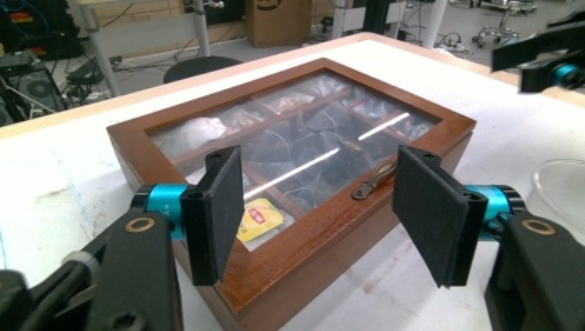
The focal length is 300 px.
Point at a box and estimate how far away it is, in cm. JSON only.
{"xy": [276, 17], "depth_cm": 251.3}
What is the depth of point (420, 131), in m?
0.271
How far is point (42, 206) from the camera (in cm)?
25.4
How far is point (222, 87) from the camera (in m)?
0.453
